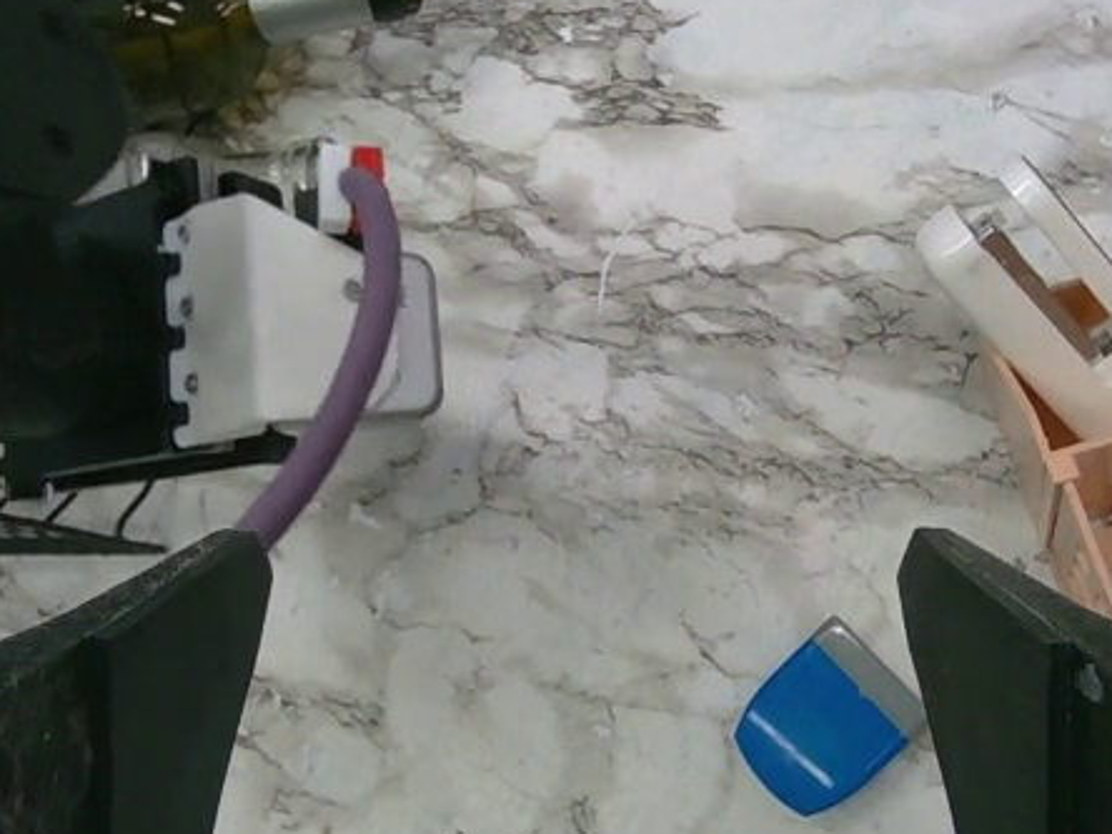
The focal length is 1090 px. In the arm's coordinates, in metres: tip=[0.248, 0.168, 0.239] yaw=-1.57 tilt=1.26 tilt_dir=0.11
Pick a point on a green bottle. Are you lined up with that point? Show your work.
Green bottle: pixel (186, 18)
Spot straight below the gripper: (824, 706)
Offset right in the image ≈ -0.240 m
Offset up in the image ≈ 0.286 m
Image right, in the arm's axes = (cos(yaw), sin(yaw)) = (cos(-1.57), sin(-1.57)) = (0.001, -1.000)
Image up, in the arm's axes = (-sin(yaw), cos(yaw)) = (1.000, 0.001)
Move = offset right × image right + offset up × image up = -0.240 × (0.001, -1.000) + 0.286 × (1.000, 0.001) = (0.286, 0.240) m
New position = tip + move = (0.248, 0.168) + (0.286, 0.240) = (0.534, 0.408) m
Length of the move = √(0.286² + 0.240²) = 0.373 m
Lined up (within 0.02 m)? 0.373 ≥ 0.02, so no
